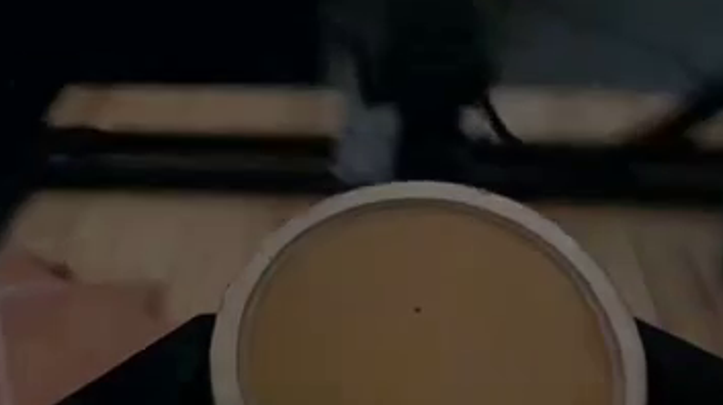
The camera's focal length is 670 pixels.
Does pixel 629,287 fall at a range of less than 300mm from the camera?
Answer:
no
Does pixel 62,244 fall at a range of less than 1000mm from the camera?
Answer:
yes
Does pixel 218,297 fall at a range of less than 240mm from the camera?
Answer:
no
